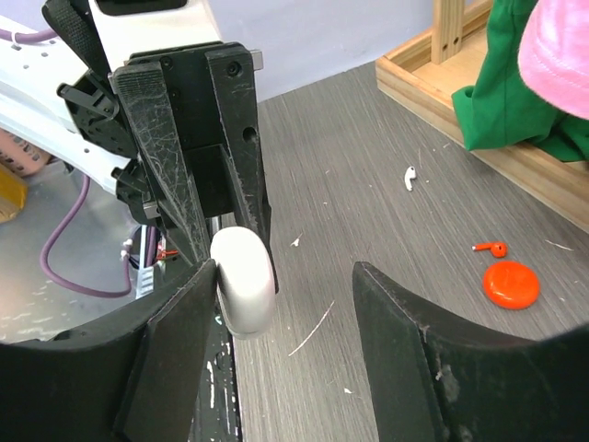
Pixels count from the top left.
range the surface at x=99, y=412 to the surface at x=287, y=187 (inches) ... 18.7
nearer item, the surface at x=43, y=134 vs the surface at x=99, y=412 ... surface at x=99, y=412
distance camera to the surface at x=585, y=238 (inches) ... 14.8
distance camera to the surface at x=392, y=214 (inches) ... 18.0
